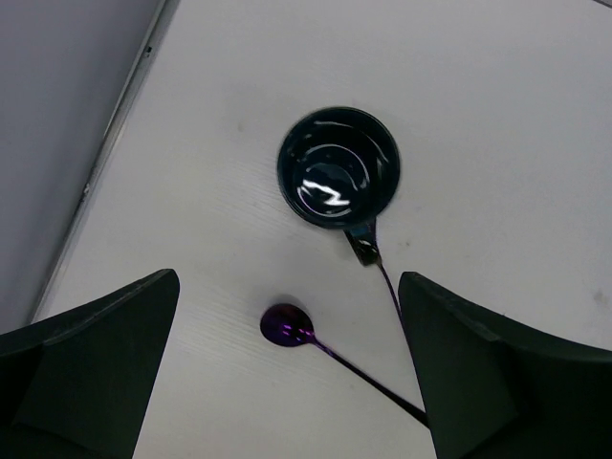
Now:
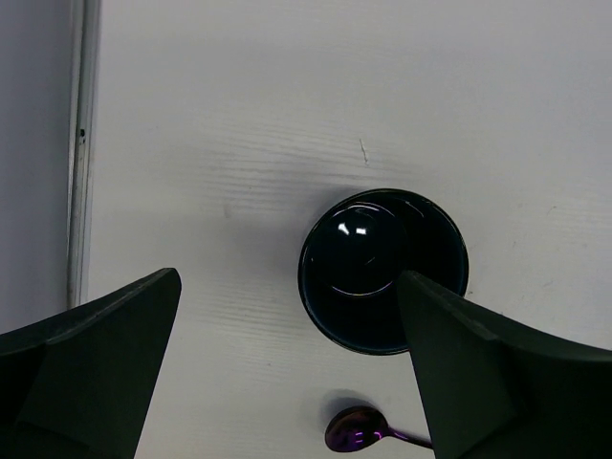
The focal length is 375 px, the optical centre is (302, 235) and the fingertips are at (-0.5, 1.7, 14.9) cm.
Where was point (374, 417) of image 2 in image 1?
[303, 318]
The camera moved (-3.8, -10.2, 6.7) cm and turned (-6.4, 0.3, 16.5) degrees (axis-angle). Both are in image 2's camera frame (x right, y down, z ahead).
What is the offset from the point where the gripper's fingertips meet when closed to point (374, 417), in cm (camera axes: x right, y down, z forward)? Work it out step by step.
Same point in image 1: (303, 318)
Lens distortion: small
Without the rotation = (303, 318) rotated by (6.4, -0.3, -16.5) degrees = (318, 272)
Shift in y = 272 − 417 = -145 px
Pixels from centre = 272 − 235 = 37 px
Depth = (focal length × move down − pixels from centre × move ahead) ÷ shift = (375 × (-10.2) − 37 × 6.7) ÷ (-145) = (-3825 − 247.9) ÷ (-145) = -4072.9 ÷ (-145) = 28.1 cm
Right of the camera ≈ 5.5 cm
Down from the camera ≈ 13.8 cm
From the fingertips = (right, down, depth) − fingertips = (5.5, 13.8, 28.1) − (-0.5, 1.7, 14.9) = (6.0, 12.1, 13.2) cm
Would closing now pinch that exact spot? no
